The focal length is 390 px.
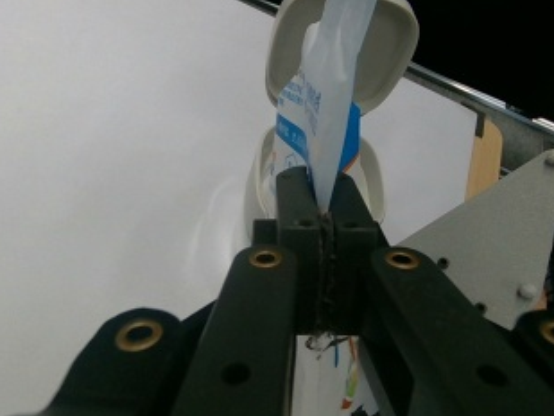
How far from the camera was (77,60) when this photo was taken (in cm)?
35.6

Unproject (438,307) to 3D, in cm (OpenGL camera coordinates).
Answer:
(2.7, -1.7, -6.4)

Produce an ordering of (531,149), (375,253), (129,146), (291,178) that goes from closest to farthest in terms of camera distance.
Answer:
(375,253), (291,178), (129,146), (531,149)

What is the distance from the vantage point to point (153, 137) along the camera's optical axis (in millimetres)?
332

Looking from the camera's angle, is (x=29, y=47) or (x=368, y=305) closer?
(x=368, y=305)

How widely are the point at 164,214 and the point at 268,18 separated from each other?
28.1 centimetres

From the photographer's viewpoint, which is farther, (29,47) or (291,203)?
(29,47)

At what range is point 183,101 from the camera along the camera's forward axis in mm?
359

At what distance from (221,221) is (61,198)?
0.12 meters

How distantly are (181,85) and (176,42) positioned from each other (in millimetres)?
61

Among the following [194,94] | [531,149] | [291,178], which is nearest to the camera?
[291,178]

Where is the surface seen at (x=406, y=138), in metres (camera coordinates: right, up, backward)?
(0.134, 0.072, -0.400)

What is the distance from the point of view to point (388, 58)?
21.2 cm

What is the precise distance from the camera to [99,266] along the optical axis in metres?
0.27

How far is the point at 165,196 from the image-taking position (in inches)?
12.08

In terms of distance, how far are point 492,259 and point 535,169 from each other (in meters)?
0.04

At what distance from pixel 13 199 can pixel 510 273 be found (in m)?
0.31

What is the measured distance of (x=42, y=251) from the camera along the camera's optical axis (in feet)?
0.87

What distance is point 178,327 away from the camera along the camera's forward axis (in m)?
0.06

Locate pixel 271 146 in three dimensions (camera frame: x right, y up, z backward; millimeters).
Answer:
(-3, 36, -227)

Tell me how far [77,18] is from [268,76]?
10.74 inches

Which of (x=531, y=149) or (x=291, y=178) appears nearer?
(x=291, y=178)

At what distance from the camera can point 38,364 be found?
0.760ft
